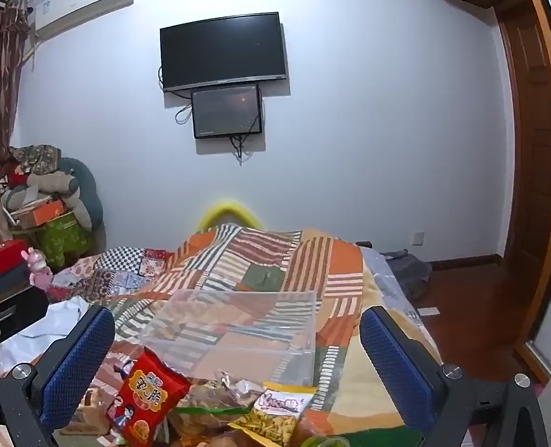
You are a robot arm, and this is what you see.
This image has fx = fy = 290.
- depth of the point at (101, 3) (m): 1.25
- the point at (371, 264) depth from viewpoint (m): 0.83
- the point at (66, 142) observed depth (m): 1.61
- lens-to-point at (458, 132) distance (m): 1.63
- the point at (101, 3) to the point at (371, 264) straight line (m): 2.15
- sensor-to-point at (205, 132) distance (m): 1.56
